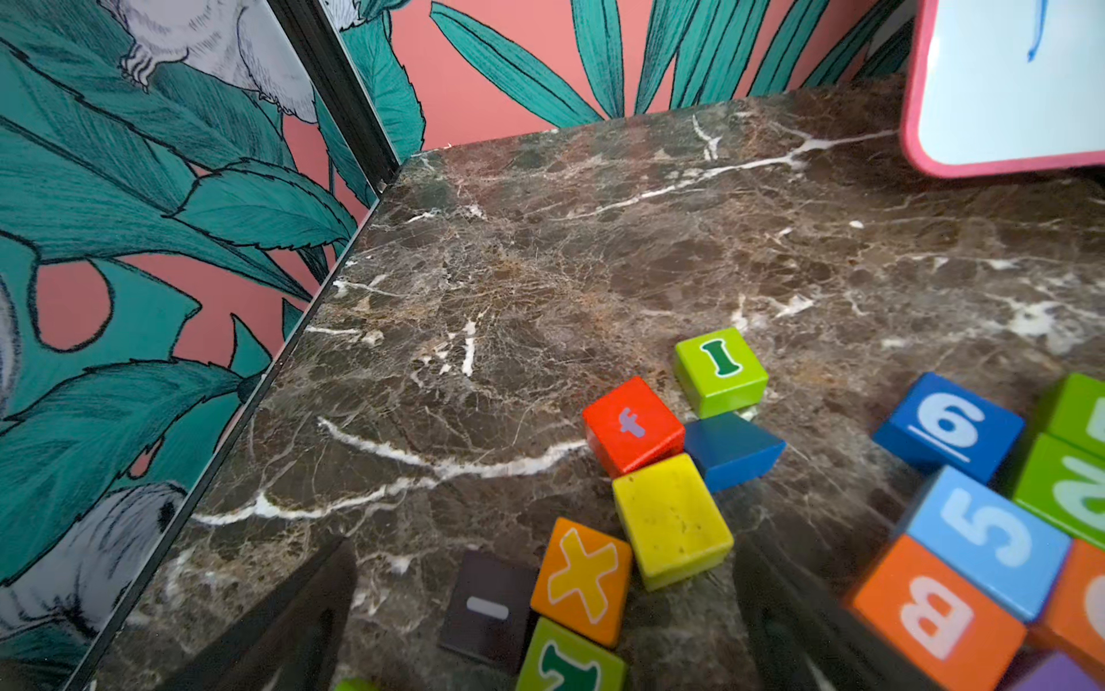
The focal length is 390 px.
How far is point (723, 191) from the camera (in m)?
0.27
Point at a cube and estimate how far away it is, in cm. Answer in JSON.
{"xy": [635, 433], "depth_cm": 14.6}
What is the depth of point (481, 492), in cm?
17.6
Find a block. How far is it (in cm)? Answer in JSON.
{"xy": [681, 538], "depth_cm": 12.2}
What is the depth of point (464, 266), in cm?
28.0
